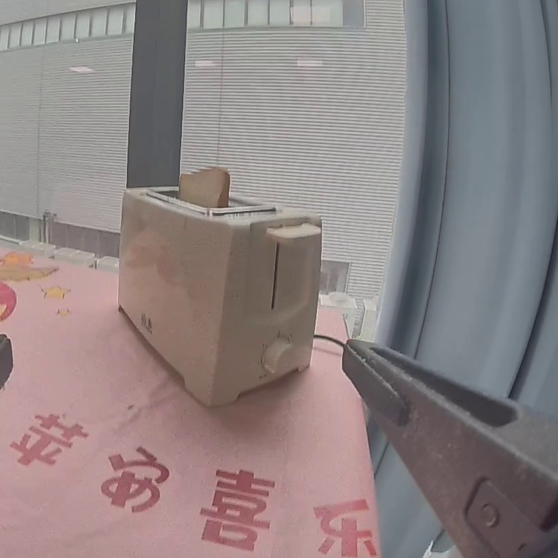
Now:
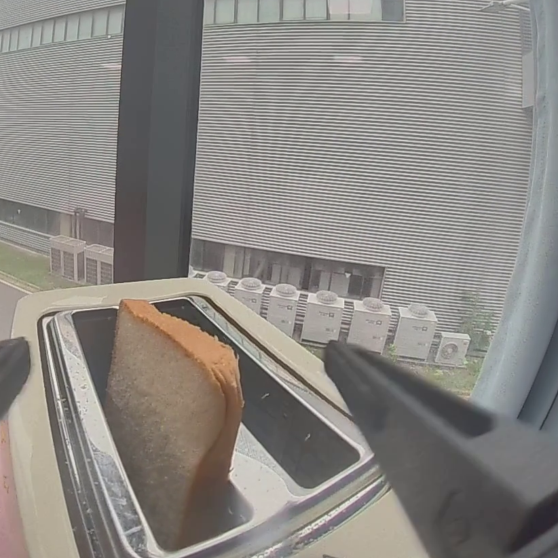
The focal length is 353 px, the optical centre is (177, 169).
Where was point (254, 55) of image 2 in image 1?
[220, 59]
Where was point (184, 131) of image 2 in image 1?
[175, 121]
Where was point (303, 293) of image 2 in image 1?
hidden
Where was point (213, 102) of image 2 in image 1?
[195, 101]
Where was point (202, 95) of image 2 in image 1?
[184, 97]
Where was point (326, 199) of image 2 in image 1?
[274, 166]
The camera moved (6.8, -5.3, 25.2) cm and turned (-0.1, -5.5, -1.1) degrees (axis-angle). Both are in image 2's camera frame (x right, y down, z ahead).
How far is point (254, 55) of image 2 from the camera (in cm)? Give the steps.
In image 1: (220, 59)
Lens distortion: small
Without the rotation = (220, 59) rotated by (0.1, 5.5, 1.1) degrees = (257, 58)
Parallax in x = 257 - 254 = 3 px, too small to triangulate
Estimated depth ≈ 58.6 cm
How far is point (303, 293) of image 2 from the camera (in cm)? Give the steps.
In image 1: hidden, so can't triangulate
Estimated depth ≈ 56.7 cm
